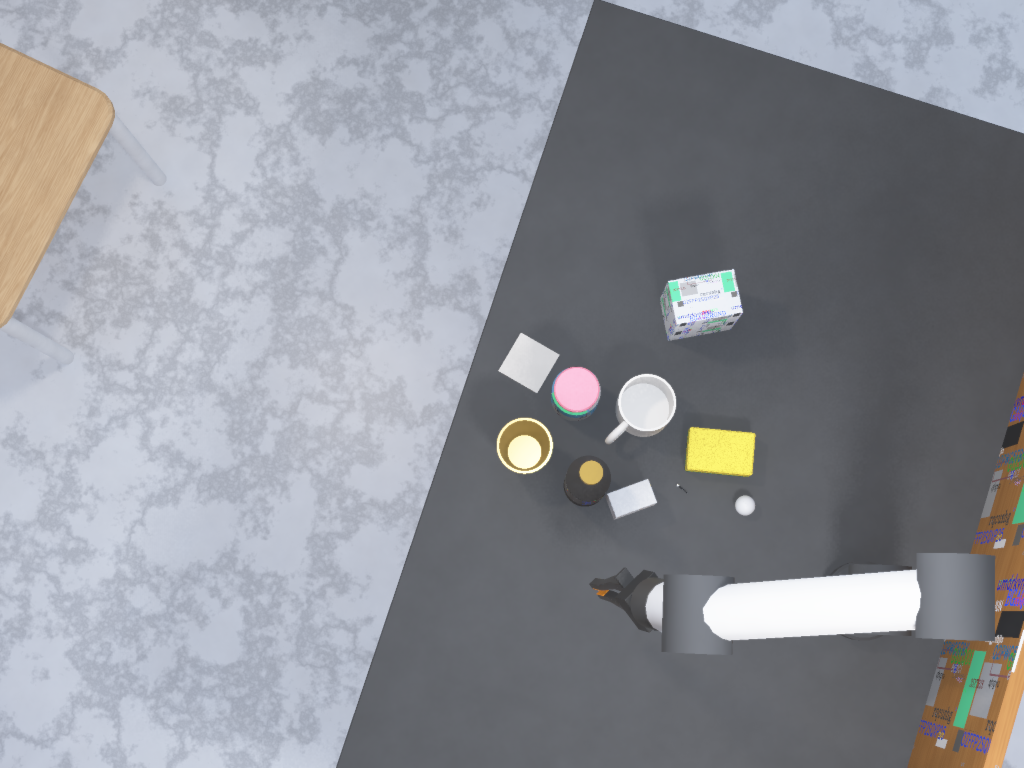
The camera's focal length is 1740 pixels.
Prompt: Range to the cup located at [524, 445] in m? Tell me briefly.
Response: The camera is 2.46 meters from the cup located at [524, 445].

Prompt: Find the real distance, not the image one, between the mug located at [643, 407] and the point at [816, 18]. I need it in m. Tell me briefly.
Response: Close to 1.21 meters.

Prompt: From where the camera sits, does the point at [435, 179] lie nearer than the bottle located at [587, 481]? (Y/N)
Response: N

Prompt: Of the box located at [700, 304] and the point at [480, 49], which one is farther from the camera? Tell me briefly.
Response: I'd go with the point at [480, 49].

